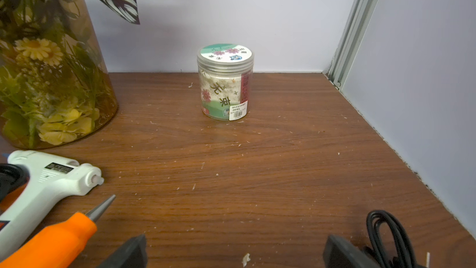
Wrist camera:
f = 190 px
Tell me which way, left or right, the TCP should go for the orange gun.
left
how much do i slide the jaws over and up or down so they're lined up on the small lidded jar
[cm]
left 1.2 cm; up 2.8 cm
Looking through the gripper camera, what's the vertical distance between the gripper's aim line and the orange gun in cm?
down 2.9 cm
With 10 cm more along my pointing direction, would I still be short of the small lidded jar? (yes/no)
yes
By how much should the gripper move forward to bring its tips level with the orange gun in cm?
approximately 1.2 cm
